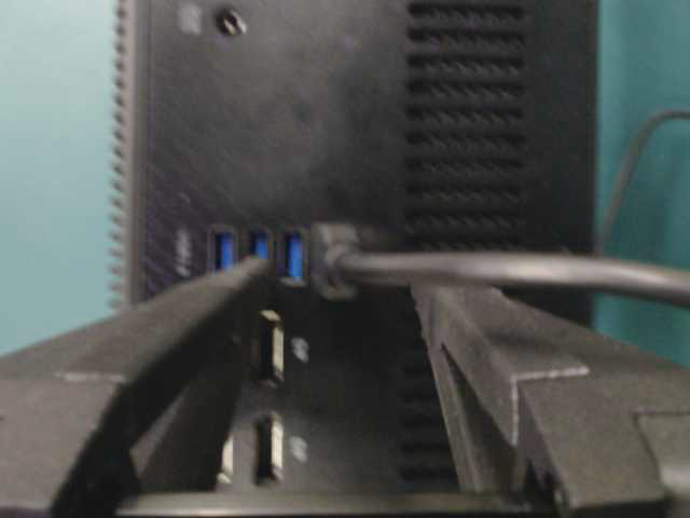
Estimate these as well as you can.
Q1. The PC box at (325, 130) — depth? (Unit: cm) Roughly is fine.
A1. Somewhere near 17 cm.

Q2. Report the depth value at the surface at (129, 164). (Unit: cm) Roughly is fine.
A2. The camera is 17 cm from the surface at (129, 164).

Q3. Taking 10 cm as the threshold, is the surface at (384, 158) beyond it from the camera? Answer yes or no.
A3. Yes

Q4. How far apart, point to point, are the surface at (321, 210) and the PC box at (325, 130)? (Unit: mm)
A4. 20 mm

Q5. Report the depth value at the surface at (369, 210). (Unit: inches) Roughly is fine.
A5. I'd say 7 in.

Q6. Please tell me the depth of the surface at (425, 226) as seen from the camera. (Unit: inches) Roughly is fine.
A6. 7 in from the camera.

